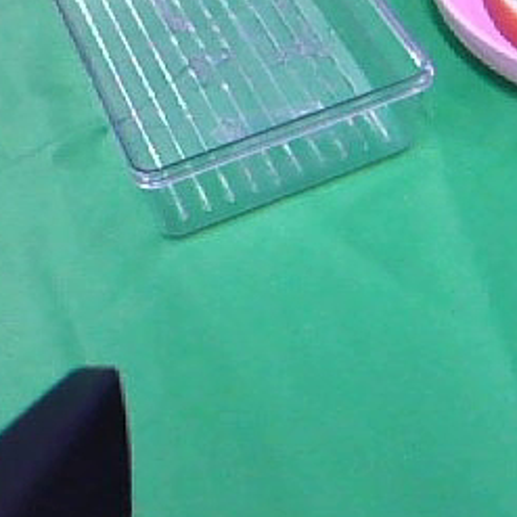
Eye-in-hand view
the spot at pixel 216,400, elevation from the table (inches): 0.0
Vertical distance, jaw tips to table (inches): 9.6
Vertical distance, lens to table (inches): 14.0
